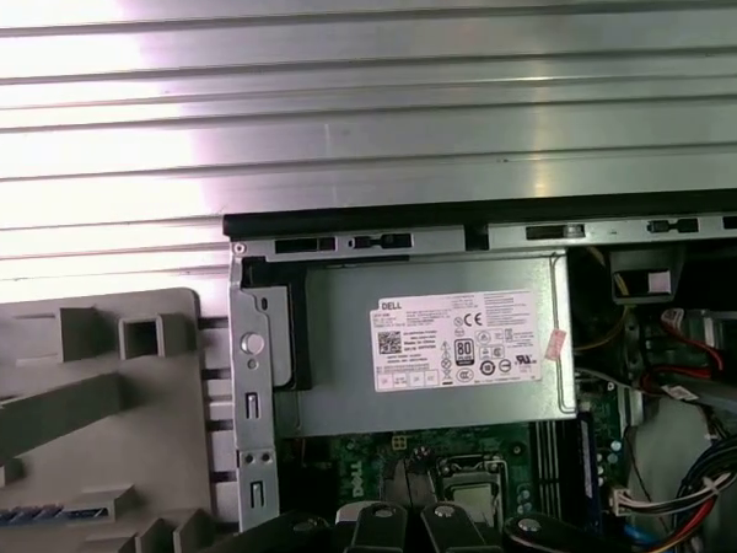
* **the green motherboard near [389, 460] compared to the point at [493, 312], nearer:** point at [493, 312]
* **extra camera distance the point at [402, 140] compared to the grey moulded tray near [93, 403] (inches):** 2.0
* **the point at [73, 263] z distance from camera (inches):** 15.0
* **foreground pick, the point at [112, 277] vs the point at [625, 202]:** point at [625, 202]
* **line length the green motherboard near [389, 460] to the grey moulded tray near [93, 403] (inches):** 8.4
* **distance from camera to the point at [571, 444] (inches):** 13.9
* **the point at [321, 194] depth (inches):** 15.1
